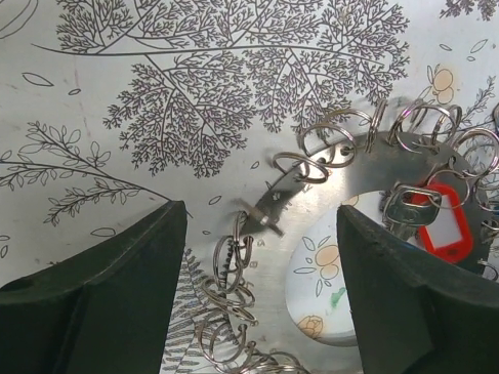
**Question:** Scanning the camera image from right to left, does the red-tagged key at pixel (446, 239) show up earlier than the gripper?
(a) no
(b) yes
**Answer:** (b)

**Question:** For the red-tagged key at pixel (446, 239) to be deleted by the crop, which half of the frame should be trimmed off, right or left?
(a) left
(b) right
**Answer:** (b)

